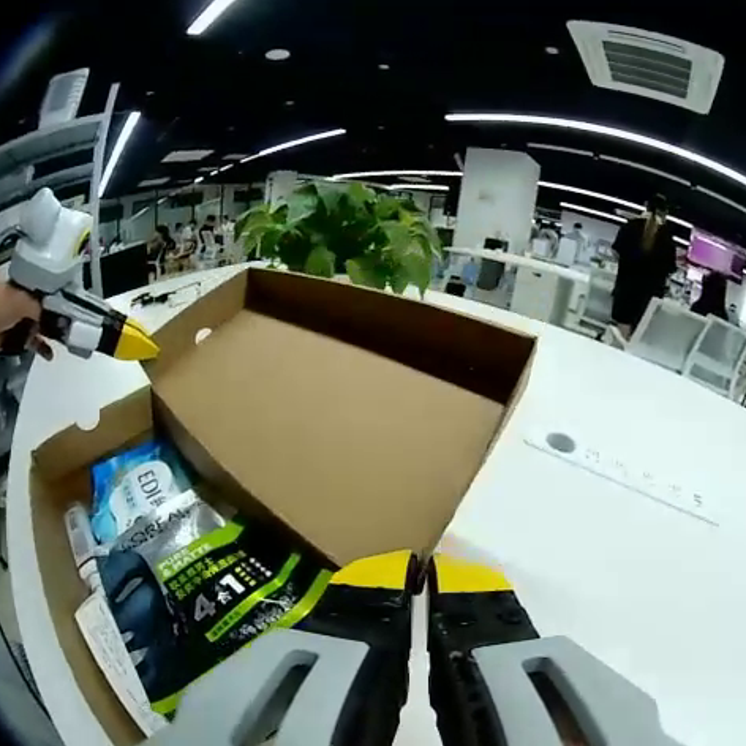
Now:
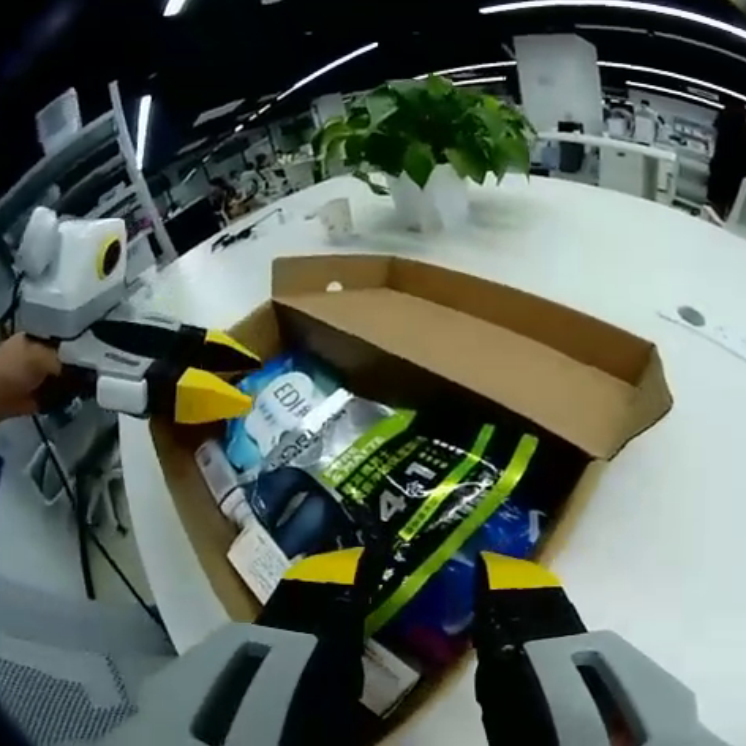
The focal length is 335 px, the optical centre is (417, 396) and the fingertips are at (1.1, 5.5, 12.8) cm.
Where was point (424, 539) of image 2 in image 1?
[224, 644]
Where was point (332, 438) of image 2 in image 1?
[174, 534]
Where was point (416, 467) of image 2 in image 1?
[230, 579]
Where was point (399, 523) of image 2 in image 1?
[207, 625]
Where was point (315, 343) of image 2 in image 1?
[177, 438]
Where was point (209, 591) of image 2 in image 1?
[64, 648]
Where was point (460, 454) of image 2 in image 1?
[268, 576]
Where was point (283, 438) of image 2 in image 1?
[137, 522]
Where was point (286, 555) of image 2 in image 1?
[119, 629]
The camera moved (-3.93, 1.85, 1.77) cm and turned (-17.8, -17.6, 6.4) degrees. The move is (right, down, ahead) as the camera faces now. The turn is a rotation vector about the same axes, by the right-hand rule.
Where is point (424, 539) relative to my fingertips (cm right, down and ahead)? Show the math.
Match in image 1: (224, 644)
Lens distortion: too large to triangulate
Depth ≈ 13.2 cm
Right of the camera ≈ 0.3 cm
Down from the camera ≈ 6.0 cm
Offset = (right, down, depth) - fingertips = (0.3, 6.0, 13.2) - (1.1, 5.5, 12.8) = (-0.8, 0.5, 0.4) cm
Would the fingertips close on that exact spot? yes
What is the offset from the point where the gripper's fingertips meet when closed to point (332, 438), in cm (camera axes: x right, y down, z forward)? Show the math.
Match in image 1: (174, 534)
Lens distortion: too large to triangulate
Depth ≈ 20.4 cm
Right of the camera ≈ -5.3 cm
Down from the camera ≈ 2.7 cm
Offset = (right, down, depth) - fingertips = (-5.3, 2.7, 20.4) - (1.1, 5.5, 12.8) = (-6.4, -2.8, 7.6) cm
Would the fingertips close on that exact spot? no
